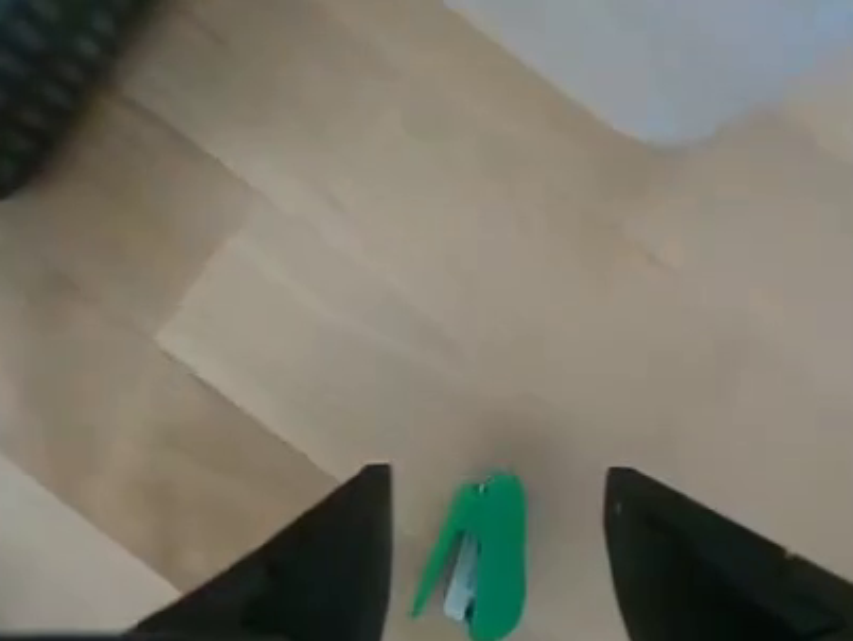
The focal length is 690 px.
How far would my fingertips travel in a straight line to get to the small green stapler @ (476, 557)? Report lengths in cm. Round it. 7
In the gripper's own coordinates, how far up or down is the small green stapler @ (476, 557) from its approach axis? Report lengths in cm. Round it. down by 5
